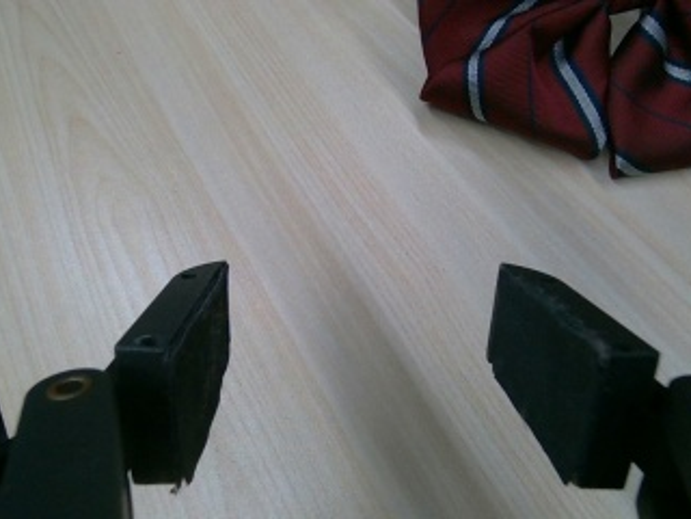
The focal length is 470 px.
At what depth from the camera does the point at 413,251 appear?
17.0 centimetres

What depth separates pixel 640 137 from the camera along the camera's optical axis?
162 millimetres

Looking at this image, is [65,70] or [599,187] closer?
[599,187]

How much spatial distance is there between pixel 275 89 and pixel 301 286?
0.087 m

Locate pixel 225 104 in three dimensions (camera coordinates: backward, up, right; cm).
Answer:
(-19.7, 6.6, -5.1)

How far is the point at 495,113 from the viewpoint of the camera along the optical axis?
0.171m

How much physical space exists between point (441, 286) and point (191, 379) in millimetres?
108

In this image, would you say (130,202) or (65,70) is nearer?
(130,202)

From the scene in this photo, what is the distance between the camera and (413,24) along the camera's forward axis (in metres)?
0.201

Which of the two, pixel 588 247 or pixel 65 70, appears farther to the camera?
pixel 65 70

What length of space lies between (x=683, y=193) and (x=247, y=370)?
6.41 inches

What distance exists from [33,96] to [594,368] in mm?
246

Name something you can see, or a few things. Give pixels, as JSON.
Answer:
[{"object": "striped bow tie", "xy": [601, 74]}]

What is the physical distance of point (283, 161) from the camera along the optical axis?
0.186 meters

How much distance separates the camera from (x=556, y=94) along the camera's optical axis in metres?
0.165

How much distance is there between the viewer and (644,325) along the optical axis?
0.513 ft

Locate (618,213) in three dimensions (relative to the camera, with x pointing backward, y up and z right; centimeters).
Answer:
(-16.8, 1.6, 9.4)

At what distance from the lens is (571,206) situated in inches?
6.71
